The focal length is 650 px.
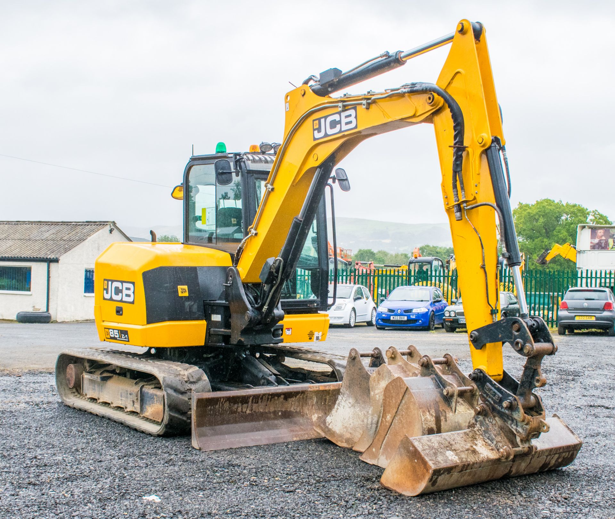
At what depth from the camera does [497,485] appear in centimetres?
479

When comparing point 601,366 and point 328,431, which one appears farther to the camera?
point 601,366

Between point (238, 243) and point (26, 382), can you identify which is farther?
point (26, 382)

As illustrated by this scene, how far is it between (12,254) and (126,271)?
2613 centimetres

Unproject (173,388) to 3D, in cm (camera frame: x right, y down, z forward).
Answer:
(-127, 122, 615)

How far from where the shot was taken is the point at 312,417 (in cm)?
637

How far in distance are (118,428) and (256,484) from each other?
252cm

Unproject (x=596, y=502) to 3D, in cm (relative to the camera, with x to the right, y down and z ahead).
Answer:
(204, 171, 457)

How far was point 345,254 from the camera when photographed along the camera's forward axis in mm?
52219

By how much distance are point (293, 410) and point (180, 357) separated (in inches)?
68.7

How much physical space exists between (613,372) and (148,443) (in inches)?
363

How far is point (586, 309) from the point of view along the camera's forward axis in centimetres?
2067

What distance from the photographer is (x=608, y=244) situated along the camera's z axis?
126ft

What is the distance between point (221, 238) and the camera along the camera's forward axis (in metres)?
7.37

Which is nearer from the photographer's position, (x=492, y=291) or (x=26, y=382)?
(x=492, y=291)

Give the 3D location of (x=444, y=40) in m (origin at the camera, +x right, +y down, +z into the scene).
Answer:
(1.06, -1.69, 5.01)

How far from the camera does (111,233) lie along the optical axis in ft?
106

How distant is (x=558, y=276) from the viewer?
25.5 meters

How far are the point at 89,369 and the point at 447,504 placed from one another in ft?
16.8

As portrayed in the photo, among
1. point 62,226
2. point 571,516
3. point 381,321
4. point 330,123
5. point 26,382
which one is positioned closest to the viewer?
point 571,516

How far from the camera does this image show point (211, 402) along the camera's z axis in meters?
5.89

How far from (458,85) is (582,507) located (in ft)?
10.3

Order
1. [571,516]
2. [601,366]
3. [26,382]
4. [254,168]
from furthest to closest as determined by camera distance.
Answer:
[601,366] > [26,382] > [254,168] > [571,516]
